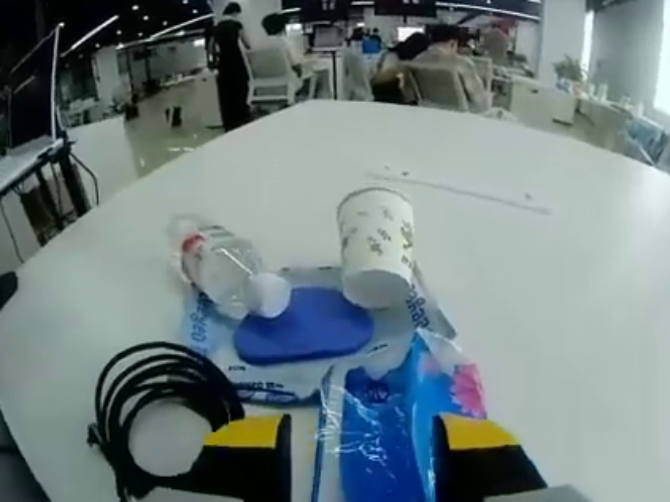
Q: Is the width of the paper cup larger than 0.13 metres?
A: No
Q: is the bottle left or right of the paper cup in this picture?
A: Left
